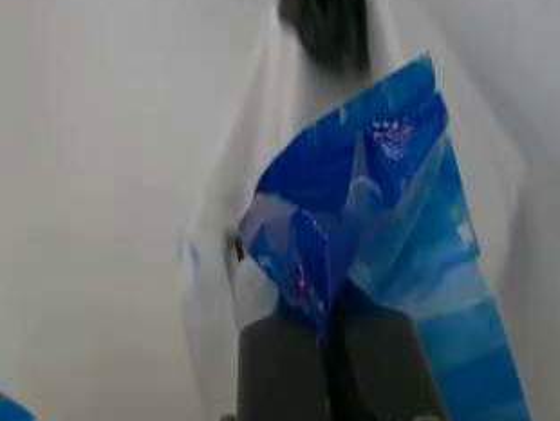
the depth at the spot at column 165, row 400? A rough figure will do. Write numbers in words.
fifty centimetres
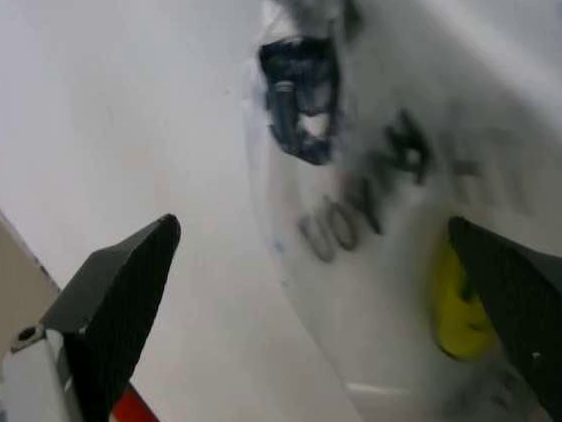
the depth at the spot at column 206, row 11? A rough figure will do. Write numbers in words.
twenty-eight centimetres
